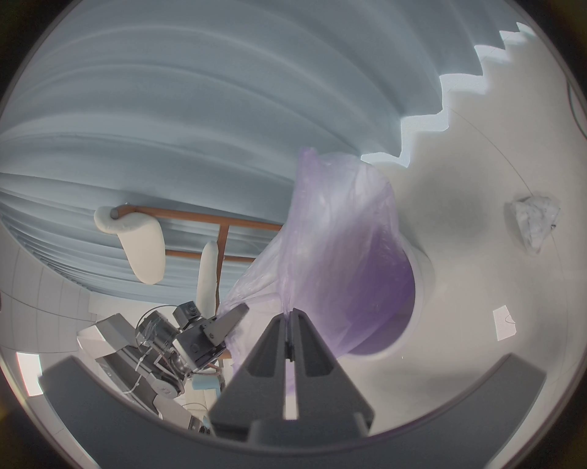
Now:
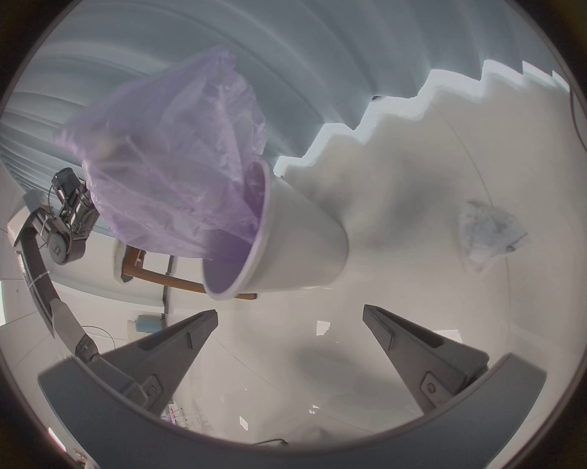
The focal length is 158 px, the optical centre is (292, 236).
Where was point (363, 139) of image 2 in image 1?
[406, 163]
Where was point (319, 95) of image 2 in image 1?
[363, 134]
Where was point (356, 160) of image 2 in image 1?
[408, 184]
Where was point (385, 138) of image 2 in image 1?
[426, 157]
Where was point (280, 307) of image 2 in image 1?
hidden
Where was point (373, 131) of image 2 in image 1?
[412, 151]
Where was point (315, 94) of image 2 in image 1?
[357, 133]
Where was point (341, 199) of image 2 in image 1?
[408, 224]
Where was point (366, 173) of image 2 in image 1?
[422, 195]
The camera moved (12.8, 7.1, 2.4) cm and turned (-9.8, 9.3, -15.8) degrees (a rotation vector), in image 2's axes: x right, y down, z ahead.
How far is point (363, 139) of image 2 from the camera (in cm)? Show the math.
Same point in image 1: (406, 163)
Lens distortion: too large to triangulate
Depth by eye ~ 36.1 cm
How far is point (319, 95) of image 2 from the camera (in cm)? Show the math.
Same point in image 1: (363, 134)
Lens distortion: too large to triangulate
Depth by eye ~ 28.8 cm
